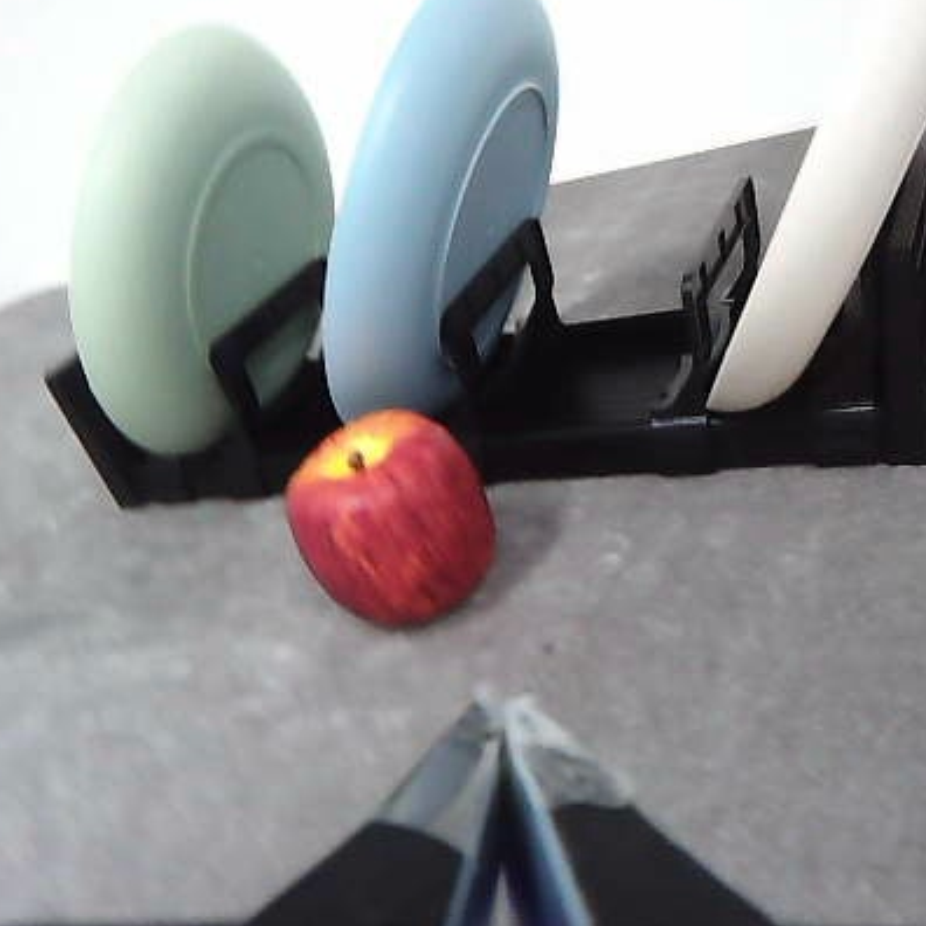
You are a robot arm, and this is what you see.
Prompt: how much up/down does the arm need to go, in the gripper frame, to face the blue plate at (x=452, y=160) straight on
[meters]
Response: 0.057 up

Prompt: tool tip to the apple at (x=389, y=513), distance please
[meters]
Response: 0.223

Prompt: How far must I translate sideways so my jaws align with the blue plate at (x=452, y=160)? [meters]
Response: 0.018 to the left

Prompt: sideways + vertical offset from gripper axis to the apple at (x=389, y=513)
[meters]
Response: 0.038 to the left, 0.052 down

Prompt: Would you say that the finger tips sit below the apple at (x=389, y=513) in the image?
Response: yes

